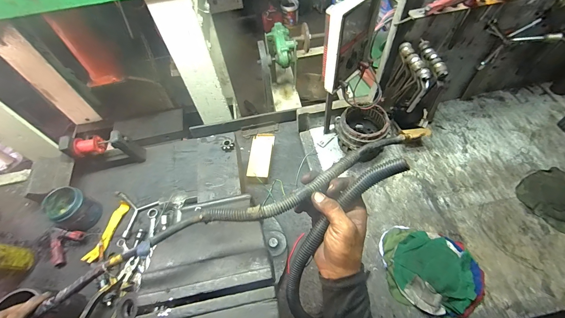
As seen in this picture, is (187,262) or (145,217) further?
(145,217)

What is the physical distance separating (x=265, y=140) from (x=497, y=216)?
0.64 m

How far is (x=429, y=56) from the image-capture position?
59.1 centimetres

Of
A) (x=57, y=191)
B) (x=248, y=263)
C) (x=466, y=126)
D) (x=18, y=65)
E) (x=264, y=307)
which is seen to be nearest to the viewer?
(x=264, y=307)

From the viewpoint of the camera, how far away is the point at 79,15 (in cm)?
79.5

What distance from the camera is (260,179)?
752mm

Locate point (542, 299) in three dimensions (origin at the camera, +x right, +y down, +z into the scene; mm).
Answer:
(543, 294, 547)

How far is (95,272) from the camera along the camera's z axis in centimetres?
36.4

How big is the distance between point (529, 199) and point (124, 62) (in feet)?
4.53

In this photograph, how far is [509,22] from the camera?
63.6 centimetres

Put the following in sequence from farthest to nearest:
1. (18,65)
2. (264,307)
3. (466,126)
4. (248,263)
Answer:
(18,65), (466,126), (248,263), (264,307)

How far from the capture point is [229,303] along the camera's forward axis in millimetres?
365

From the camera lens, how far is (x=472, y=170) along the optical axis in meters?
0.72

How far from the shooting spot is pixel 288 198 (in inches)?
14.13

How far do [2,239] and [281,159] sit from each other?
801 mm

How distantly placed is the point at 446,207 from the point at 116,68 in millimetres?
1219

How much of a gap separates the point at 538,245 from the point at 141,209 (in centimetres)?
100.6

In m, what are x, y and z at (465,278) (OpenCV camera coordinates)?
(0.394, 0.258, 0.565)

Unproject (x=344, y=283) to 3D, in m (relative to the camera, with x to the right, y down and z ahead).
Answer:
(0.079, 0.160, 0.338)

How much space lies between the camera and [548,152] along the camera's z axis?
0.73m

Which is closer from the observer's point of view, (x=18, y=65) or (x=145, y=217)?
(x=145, y=217)

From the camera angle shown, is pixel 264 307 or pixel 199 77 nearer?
pixel 264 307

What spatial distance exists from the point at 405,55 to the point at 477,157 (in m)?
0.38
